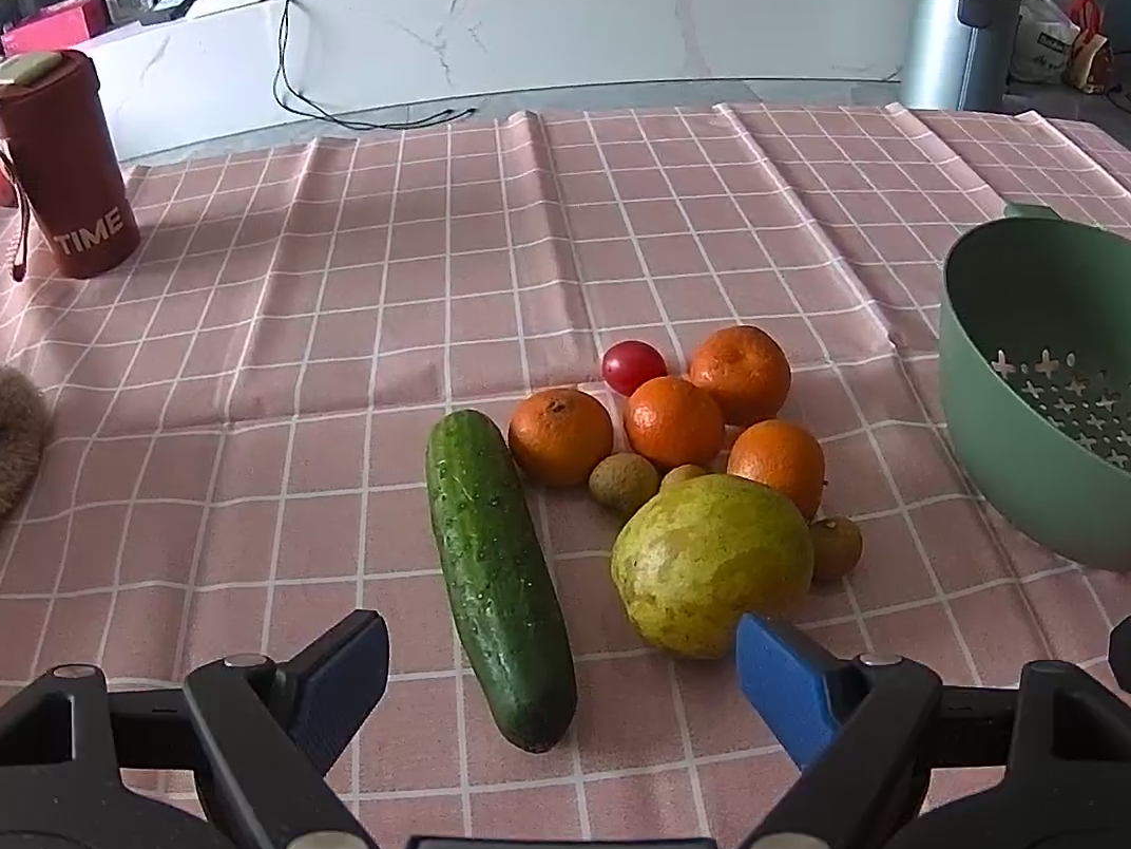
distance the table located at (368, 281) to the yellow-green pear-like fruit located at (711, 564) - 29.6cm
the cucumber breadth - 3.7cm
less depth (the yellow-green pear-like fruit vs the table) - the yellow-green pear-like fruit
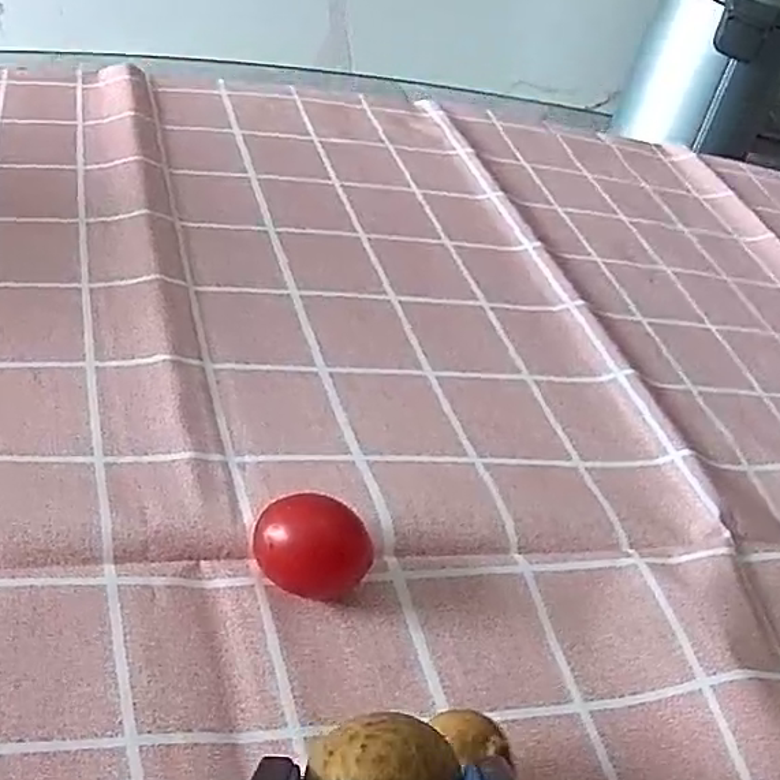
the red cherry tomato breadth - 3.1cm
